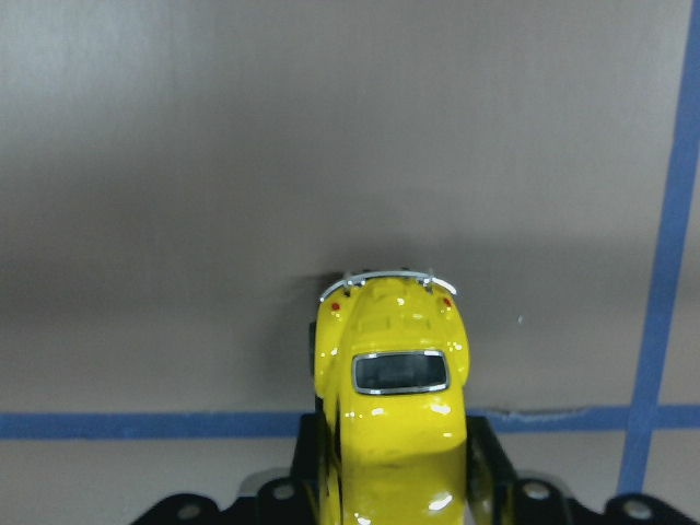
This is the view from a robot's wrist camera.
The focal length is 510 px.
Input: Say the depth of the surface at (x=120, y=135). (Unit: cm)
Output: Along the camera's viewing axis, the surface at (x=120, y=135) is 15.6 cm out.
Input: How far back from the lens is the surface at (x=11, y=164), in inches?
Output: Along the camera's viewing axis, the surface at (x=11, y=164) is 6.1 in out.
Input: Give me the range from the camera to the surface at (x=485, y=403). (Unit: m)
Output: From the viewpoint of this photo, the surface at (x=485, y=403) is 0.188 m away.
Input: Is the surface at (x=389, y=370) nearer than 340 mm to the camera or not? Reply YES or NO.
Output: YES.
